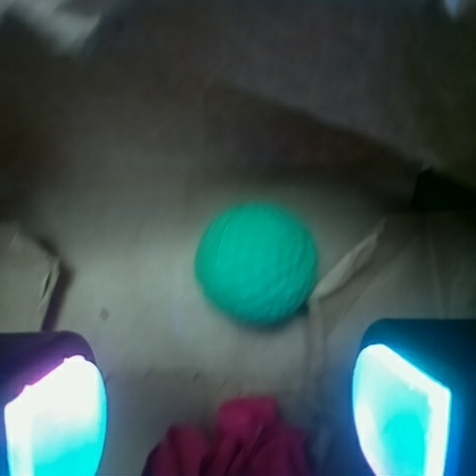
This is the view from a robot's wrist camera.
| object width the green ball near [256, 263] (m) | 0.038 |
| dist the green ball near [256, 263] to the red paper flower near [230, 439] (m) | 0.053 |
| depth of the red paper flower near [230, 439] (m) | 0.098 |
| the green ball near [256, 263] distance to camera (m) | 0.101 |
